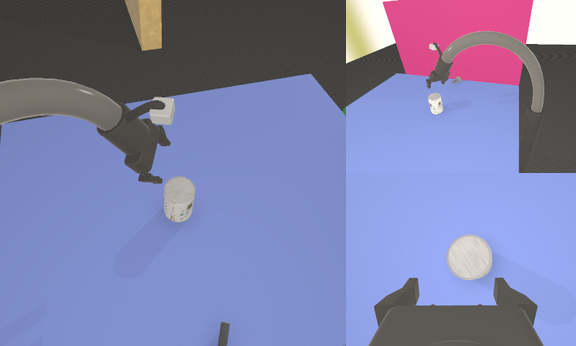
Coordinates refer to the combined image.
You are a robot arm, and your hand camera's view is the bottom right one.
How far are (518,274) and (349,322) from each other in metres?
0.428

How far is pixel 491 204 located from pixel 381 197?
11.32 inches

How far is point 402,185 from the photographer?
0.429 m

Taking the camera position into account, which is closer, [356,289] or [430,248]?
[430,248]

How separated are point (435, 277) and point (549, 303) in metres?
0.248

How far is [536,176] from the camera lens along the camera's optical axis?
36.7 centimetres

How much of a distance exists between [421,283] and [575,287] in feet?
1.071

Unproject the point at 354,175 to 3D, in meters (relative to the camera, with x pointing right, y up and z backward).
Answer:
(-0.298, 0.234, -0.461)

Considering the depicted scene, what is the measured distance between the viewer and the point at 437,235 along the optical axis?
398 mm

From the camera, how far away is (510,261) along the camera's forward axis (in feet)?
1.184

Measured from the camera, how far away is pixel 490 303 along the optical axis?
0.361m

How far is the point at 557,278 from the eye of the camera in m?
0.341

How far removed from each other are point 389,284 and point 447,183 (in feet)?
0.938

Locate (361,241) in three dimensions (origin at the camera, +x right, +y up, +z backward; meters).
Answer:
(-0.262, 0.047, -0.437)

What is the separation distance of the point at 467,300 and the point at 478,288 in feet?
0.124

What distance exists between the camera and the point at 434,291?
1.270 feet

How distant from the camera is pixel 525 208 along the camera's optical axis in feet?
1.197

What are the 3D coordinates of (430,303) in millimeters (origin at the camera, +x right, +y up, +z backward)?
(-71, -100, -387)

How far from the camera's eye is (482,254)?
26.4 cm
